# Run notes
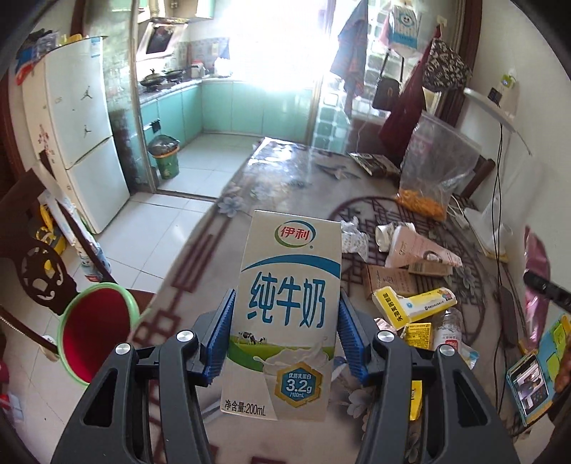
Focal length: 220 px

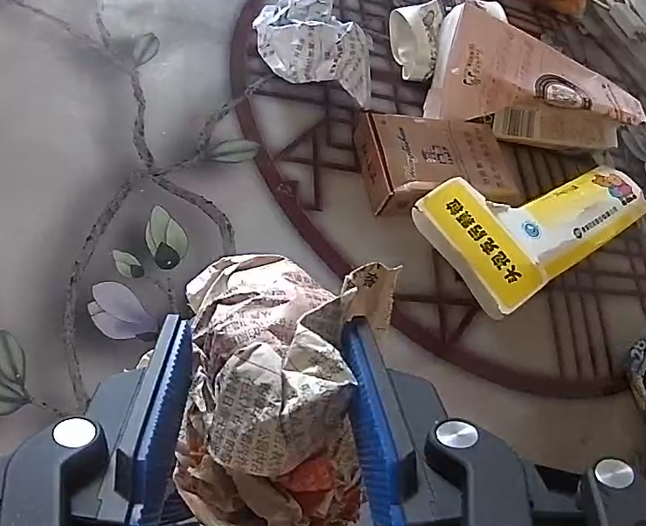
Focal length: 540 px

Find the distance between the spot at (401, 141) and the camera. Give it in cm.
29.3 cm

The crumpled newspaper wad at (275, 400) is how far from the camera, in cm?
10.1 cm

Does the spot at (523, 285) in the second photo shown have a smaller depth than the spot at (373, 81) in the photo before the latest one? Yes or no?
yes

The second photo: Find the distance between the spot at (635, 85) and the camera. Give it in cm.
47.1 cm

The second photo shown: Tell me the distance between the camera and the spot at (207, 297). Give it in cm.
12.4 cm

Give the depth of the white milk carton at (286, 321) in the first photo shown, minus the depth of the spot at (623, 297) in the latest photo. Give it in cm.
-22.8 cm

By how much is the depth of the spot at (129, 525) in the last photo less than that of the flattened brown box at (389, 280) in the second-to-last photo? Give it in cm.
27.0 cm

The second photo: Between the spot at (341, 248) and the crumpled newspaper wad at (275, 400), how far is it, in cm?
18.1 cm

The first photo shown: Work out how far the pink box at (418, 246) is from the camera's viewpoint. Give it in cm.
34.7 cm

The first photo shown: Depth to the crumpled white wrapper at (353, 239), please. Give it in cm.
36.2 cm

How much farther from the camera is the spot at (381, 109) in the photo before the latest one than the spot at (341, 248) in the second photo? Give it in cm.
61.1 cm

